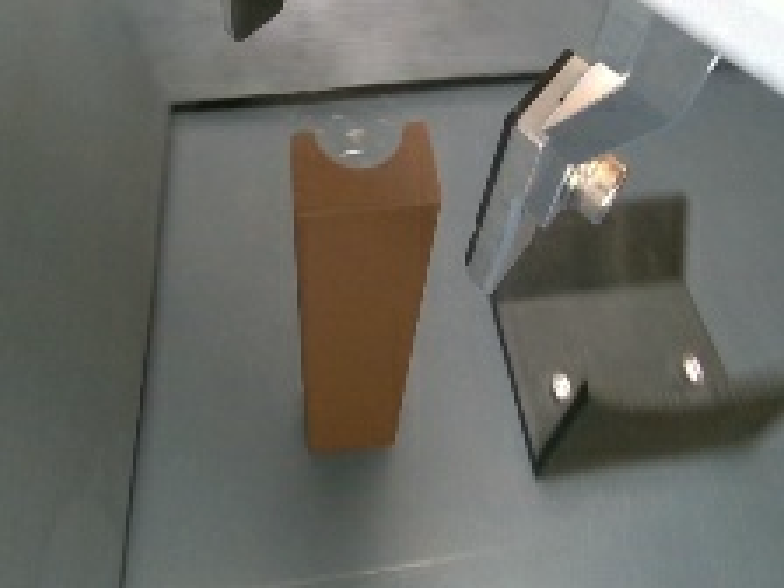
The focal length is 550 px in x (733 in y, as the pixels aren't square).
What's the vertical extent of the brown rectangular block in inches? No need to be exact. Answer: Its top is 6 inches up.
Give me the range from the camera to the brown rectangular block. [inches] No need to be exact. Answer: I'd say 7 inches.
